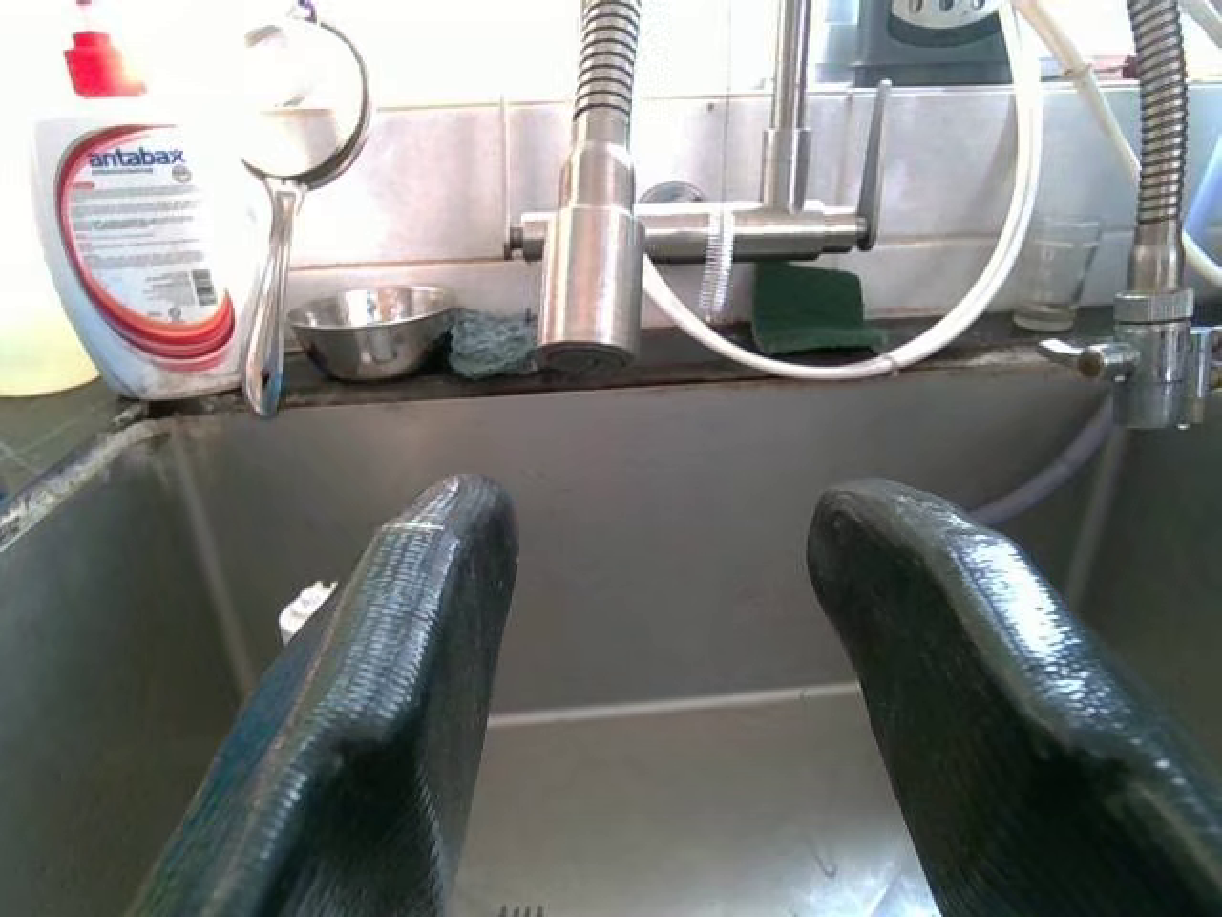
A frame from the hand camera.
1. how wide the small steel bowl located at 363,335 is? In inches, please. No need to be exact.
The small steel bowl located at 363,335: about 3 inches.
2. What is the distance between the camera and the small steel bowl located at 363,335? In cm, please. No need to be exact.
Roughly 37 centimeters.
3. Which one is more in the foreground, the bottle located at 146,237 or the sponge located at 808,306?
The bottle is in front.
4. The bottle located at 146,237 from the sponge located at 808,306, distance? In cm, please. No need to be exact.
Just about 34 centimeters.
